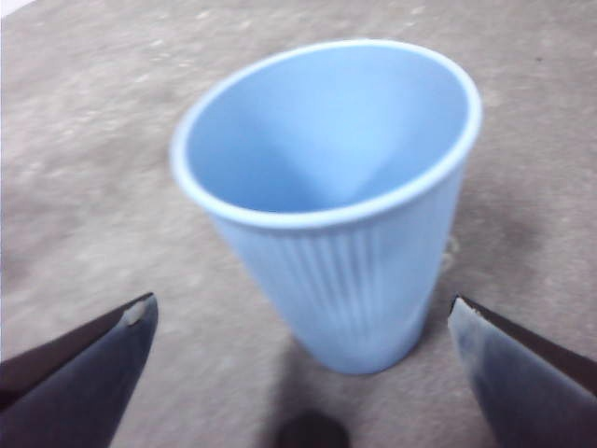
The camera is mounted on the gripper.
### From where this photo was taken, how far away is the spot at column 440, row 216, in cm? Return JSON.
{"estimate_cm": 10.3}

### What distance separates the spot at column 321, row 46 from the camera, in cm? Return JSON.
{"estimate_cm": 12.9}

### Estimate the distance from the camera to the spot at column 336, row 214. In cm, please. Return JSON.
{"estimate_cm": 8.4}

### What's nearer the camera in this picture, the spot at column 157, row 382 or the spot at column 14, row 198? Return JSON.
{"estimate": "spot at column 157, row 382"}

### Which one is farther, camera-wise: the spot at column 164, row 154 or the spot at column 425, row 64? Return JSON.
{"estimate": "spot at column 164, row 154"}

